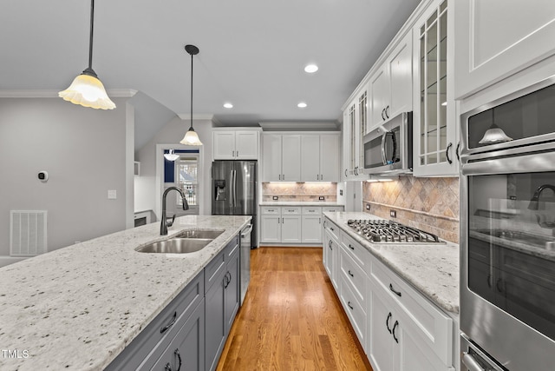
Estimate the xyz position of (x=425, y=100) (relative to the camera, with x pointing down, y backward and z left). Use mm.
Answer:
(-571, -1605, -993)

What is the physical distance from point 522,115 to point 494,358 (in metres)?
0.66

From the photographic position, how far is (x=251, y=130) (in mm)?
4945

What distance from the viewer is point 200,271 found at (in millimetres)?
1307

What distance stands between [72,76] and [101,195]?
1.72 metres

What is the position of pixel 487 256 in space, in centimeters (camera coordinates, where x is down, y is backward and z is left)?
(20, -68, -60)

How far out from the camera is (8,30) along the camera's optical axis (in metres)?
2.23

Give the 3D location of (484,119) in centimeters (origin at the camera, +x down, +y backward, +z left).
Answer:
(-19, -69, -59)

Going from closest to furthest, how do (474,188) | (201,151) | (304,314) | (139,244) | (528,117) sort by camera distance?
(528,117) < (474,188) < (139,244) < (304,314) < (201,151)

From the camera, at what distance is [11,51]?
2.61m

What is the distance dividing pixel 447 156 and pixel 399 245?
2.20 ft

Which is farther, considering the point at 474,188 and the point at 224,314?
the point at 224,314

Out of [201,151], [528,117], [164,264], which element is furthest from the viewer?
[201,151]

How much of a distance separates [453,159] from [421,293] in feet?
2.46

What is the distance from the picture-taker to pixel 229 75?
10.1 ft

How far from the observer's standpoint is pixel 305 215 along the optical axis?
495 cm

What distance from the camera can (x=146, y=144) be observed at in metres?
5.00

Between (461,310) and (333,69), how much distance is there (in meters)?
2.78

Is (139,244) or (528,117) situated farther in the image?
(139,244)

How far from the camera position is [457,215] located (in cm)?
170

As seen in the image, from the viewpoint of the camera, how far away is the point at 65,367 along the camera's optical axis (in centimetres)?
53

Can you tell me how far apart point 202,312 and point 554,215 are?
1.46 meters

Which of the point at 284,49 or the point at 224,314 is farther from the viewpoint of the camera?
the point at 284,49
